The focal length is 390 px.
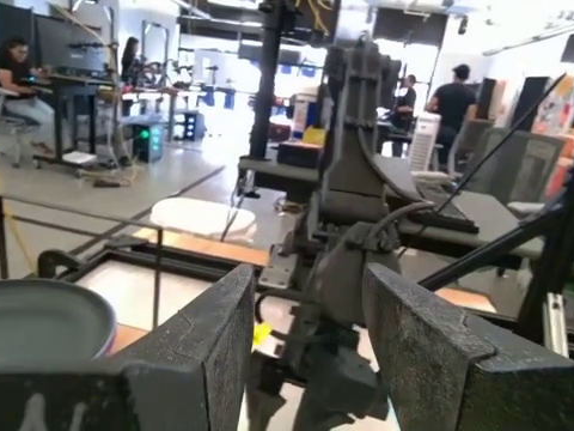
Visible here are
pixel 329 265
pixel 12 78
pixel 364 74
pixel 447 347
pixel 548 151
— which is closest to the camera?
pixel 447 347

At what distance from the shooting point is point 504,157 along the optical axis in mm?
2694

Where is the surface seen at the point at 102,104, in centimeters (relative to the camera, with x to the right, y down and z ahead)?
(-195.4, -116.8, 402.3)

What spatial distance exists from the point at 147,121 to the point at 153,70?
603 mm

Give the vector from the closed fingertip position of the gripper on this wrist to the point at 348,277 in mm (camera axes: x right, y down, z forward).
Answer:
(40, 27, 189)

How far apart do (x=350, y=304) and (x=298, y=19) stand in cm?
99.1

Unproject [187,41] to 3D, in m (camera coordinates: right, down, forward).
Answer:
(-1.201, -2.088, 4.611)

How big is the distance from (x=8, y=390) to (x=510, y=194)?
3015 mm

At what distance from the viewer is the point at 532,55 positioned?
4.546 metres

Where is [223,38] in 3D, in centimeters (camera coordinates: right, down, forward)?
(-77.0, -211.3, 462.0)

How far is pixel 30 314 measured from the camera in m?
0.412

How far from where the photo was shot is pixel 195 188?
380.1 centimetres

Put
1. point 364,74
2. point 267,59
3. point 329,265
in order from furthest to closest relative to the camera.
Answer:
1. point 267,59
2. point 364,74
3. point 329,265

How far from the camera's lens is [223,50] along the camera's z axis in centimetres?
460.6

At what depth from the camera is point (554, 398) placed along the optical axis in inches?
1.74

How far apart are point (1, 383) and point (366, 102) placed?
42.7cm

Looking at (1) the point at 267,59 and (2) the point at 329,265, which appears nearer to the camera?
(2) the point at 329,265

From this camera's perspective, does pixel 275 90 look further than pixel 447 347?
Yes

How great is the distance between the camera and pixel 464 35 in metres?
4.791

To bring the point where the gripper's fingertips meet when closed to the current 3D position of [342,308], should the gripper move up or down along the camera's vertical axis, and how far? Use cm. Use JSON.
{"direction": "down", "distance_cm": 5.0}

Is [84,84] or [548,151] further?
[84,84]

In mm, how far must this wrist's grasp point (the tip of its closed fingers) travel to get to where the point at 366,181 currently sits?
288

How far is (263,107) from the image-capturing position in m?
0.996

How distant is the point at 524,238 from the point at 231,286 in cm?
62.7

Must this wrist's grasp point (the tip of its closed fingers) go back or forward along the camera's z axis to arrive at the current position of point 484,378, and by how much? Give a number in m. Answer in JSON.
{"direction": "back", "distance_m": 0.054}

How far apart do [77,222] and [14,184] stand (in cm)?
93.2

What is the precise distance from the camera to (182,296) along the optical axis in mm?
618
